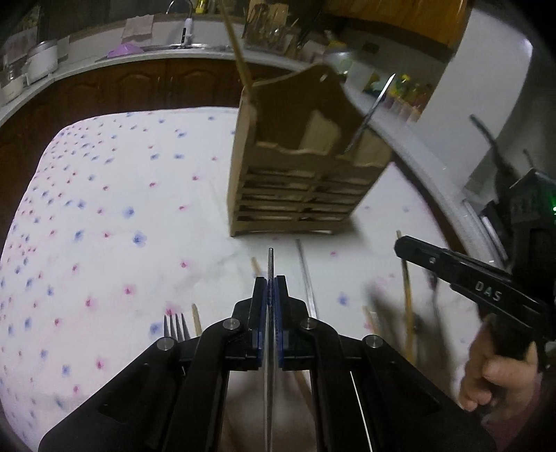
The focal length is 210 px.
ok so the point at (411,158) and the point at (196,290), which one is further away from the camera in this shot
The point at (411,158).

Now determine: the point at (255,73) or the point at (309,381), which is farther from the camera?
The point at (255,73).

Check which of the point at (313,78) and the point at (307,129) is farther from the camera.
The point at (307,129).

